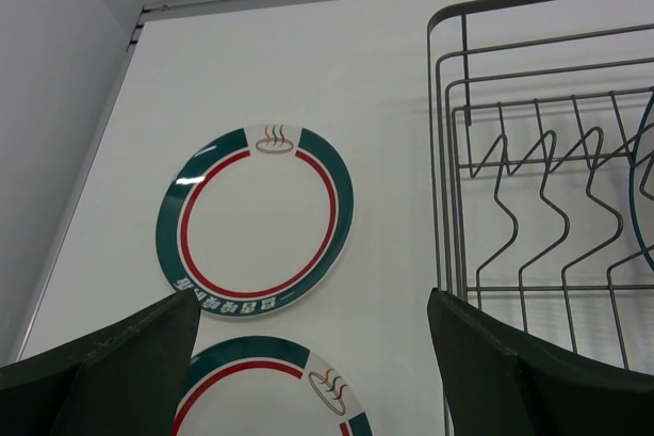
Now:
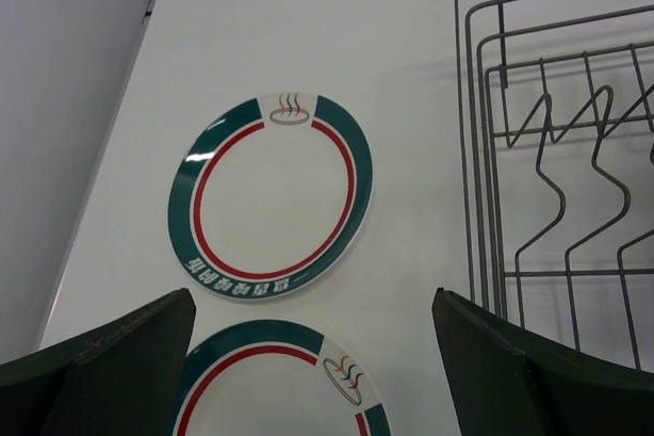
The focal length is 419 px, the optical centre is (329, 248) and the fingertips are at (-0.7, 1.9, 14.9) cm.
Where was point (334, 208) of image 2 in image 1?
[317, 230]
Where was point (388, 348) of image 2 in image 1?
[369, 360]
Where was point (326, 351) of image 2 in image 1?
[311, 365]
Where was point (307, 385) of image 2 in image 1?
[292, 398]
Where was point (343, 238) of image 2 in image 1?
[327, 259]
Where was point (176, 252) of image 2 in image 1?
[164, 271]
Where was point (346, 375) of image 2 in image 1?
[331, 387]
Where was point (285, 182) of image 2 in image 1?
[271, 207]
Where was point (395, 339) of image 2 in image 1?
[376, 352]
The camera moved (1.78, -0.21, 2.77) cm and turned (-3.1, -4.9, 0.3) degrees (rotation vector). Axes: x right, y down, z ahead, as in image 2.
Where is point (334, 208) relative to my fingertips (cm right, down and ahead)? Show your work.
Same point in image 1: (317, 230)
Lens distortion: small
Corrected for the turn = (317, 230) rotated by (3.1, 4.9, -0.3) degrees = (353, 207)
Shift in x = 353 - 334 = 19 px
Pixels from centre = 353 - 329 = 24 px
Depth = (focal length * move right - pixels from centre * move ahead) / shift = (419 * 1.78 - 24 * 2.77) / 19 = (745.82 - 66.48) / 19 = 679.34 / 19 = 35.8 cm
Right of the camera = (x - centre x) * depth / focal length = (334 - 329) * 35.8 / 419 = 0.4 cm
Down from the camera = (y - centre y) * depth / focal length = (208 - 248) * 35.8 / 419 = -3.4 cm
Offset = (right, down, depth) - fingertips = (0.4, -3.4, 35.8) - (-0.7, 1.9, 14.9) = (1.1, -5.3, 20.9) cm
Between the fingers? no
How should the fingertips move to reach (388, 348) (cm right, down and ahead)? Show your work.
Same point in image 1: (369, 360)
Lens distortion: small
Corrected for the turn = (369, 360) rotated by (3.1, 4.9, -0.3) degrees = (405, 337)
Shift in x = 405 - 388 = 17 px
Pixels from centre = 405 - 329 = 76 px
Depth = (focal length * move right - pixels from centre * move ahead) / shift = (419 * 1.78 - 76 * 2.77) / 17 = (745.82 - 210.52) / 17 = 535.3 / 17 = 31.5 cm
Right of the camera = (x - centre x) * depth / focal length = (388 - 329) * 31.5 / 419 = 4.4 cm
Down from the camera = (y - centre y) * depth / focal length = (348 - 248) * 31.5 / 419 = 7.5 cm
Offset = (right, down, depth) - fingertips = (4.4, 7.5, 31.5) - (-0.7, 1.9, 14.9) = (5.1, 5.6, 16.6) cm
Between the fingers? no
